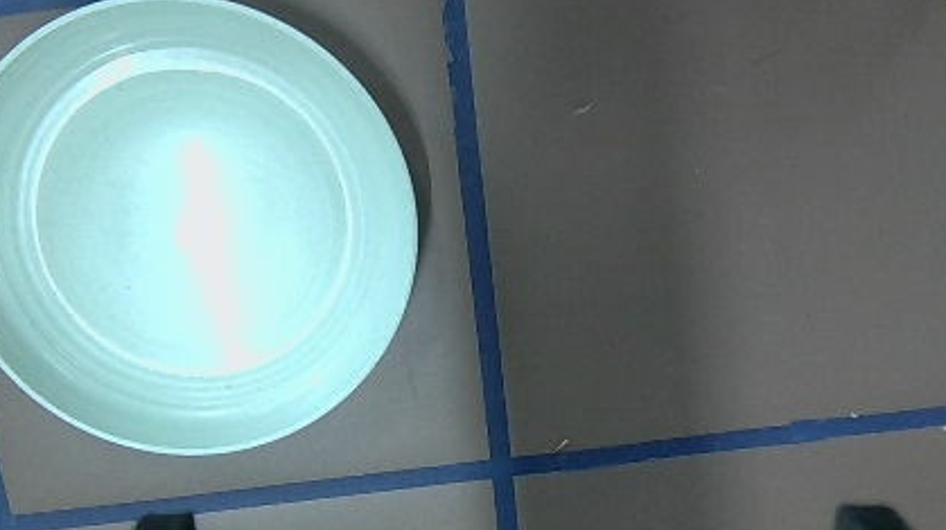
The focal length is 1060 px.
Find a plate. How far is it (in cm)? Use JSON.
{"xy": [181, 197], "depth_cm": 45.7}
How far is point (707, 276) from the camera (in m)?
0.47
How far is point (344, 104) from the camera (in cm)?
43.7
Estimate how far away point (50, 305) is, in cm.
46.4
